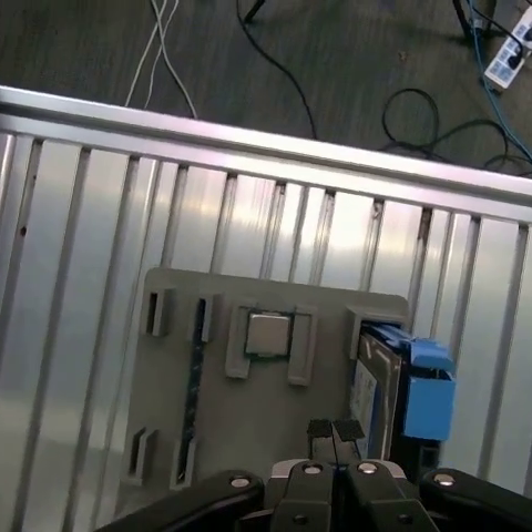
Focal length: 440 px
Q: Seen from the camera, which is farther off, the small square chip at <269, 335> or the power strip at <512, 50>?
A: The power strip
Q: Seen from the camera, which is farther off, the holder at <227, 409> or the disk at <381, 374>?
A: The holder
Q: For a two-finger grasp, how wide is the small square chip at <269, 335>?
A: Approximately 31 millimetres
